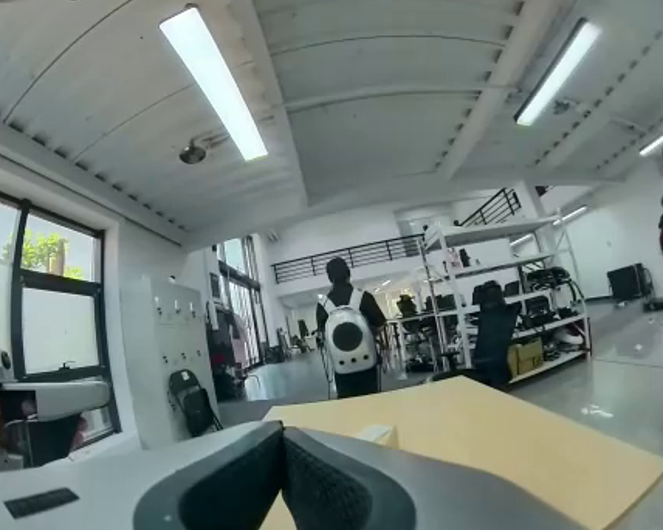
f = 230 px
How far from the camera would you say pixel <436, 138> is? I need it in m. 2.47
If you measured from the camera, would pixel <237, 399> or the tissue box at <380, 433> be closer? tissue box at <380, 433>
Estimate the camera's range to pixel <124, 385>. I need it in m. 1.43
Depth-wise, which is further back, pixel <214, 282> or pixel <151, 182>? pixel <214, 282>
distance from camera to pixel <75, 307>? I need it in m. 1.35
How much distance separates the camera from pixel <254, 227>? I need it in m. 2.98
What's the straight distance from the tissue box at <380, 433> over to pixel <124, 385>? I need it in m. 2.30
